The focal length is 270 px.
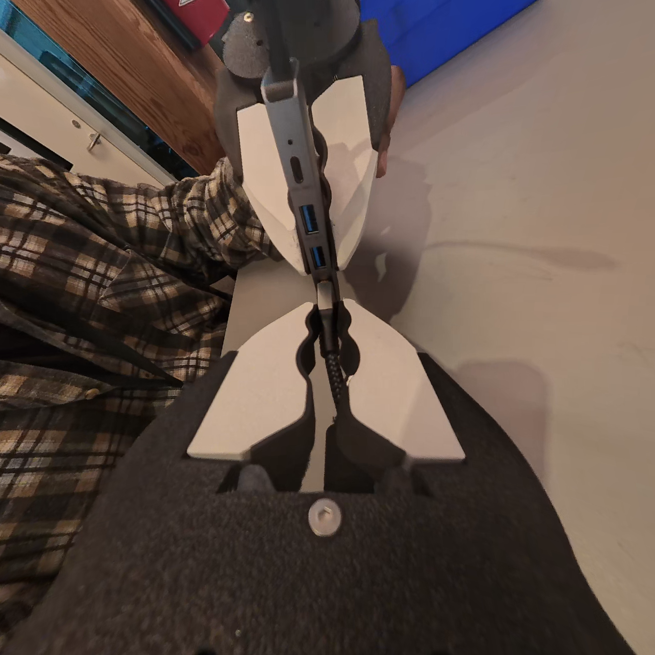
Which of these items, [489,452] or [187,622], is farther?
[489,452]

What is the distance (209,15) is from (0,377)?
70.7 cm

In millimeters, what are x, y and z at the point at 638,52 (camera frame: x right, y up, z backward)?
(230, 204, -204)

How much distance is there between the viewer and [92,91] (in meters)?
2.376

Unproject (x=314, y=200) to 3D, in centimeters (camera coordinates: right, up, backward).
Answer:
(-0.5, 4.6, -10.0)

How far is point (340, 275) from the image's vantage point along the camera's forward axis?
11.02 inches

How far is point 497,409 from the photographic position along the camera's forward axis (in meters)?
0.163

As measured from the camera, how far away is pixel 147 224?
0.340 meters

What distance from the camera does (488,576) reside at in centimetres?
4.3

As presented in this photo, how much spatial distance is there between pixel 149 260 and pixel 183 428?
362mm

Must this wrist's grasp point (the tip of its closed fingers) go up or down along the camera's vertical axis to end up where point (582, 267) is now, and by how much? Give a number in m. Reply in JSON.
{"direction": "up", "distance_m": 0.028}

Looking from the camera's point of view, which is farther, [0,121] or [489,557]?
[0,121]

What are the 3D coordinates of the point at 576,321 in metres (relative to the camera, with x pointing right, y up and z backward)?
(0.145, 0.003, -0.160)

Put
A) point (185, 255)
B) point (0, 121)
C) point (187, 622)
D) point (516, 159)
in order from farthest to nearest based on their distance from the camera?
point (0, 121)
point (185, 255)
point (516, 159)
point (187, 622)

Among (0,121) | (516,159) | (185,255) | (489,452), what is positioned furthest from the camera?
(0,121)

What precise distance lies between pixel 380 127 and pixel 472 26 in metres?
0.318

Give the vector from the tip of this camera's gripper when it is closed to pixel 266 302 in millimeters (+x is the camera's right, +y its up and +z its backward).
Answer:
(-73, 20, -184)

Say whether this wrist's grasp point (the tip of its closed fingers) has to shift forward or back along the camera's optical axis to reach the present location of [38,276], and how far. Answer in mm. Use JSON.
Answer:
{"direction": "forward", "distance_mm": 115}

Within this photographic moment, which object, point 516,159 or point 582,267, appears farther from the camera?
point 516,159

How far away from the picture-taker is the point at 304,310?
11.7 centimetres

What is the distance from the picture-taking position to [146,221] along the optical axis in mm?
339

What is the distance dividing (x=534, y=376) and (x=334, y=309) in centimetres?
12.9

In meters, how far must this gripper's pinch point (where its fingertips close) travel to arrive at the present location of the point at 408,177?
0.217

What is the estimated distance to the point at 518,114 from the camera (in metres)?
0.240

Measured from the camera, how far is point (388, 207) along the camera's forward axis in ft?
0.920

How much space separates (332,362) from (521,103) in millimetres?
298

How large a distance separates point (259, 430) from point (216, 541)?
2.5 centimetres
